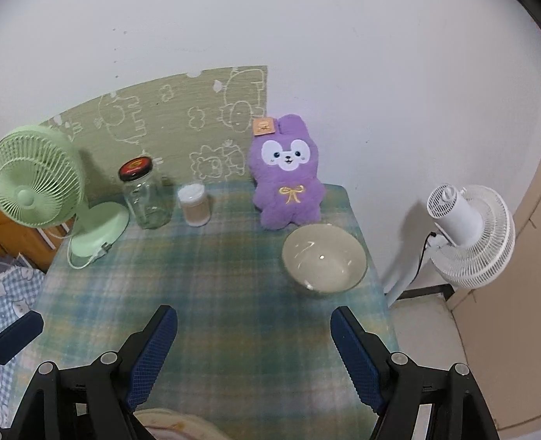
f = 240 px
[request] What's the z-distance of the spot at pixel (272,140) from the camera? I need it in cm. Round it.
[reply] 43 centimeters from the camera.
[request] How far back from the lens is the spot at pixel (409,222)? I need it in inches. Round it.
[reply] 28 inches, roughly.
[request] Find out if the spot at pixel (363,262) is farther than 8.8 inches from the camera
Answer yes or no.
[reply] yes
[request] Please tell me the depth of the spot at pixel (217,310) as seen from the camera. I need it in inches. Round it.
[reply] It's roughly 13 inches from the lens.
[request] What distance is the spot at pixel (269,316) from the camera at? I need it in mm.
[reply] 335 millimeters from the camera.
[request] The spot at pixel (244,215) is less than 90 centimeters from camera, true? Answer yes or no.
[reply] yes
